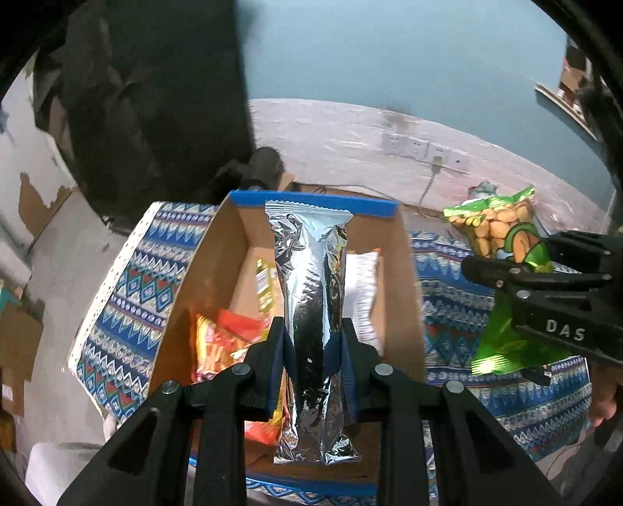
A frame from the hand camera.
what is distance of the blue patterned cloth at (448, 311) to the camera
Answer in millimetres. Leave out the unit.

293

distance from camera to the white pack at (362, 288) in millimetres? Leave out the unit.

273

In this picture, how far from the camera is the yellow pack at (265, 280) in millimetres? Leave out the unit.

298

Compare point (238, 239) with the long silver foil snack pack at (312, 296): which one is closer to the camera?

long silver foil snack pack at (312, 296)

